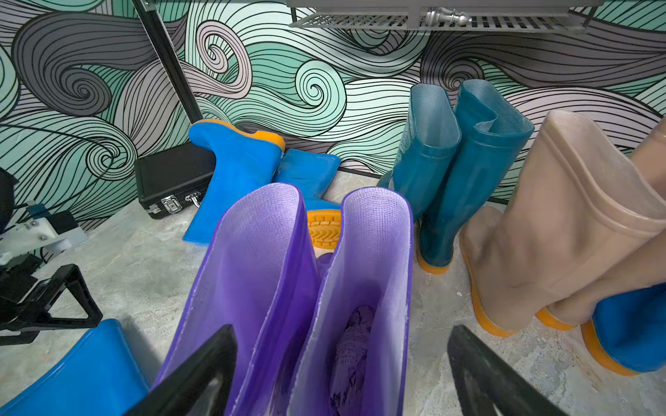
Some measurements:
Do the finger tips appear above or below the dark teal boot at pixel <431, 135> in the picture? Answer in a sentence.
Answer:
In the picture, the finger tips are below the dark teal boot at pixel <431, 135>.
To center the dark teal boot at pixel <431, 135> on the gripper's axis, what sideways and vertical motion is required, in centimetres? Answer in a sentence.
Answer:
For a straight-on approach to the dark teal boot at pixel <431, 135>, shift the end effector 9.9 centimeters right and 3.8 centimeters up.
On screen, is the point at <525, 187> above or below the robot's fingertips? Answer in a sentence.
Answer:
The point at <525, 187> appears above the robot's fingertips in the photo.
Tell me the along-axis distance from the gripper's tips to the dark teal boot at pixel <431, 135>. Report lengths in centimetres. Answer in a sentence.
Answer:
The gripper's remaining advance to be level with the dark teal boot at pixel <431, 135> is 19.9 centimeters.
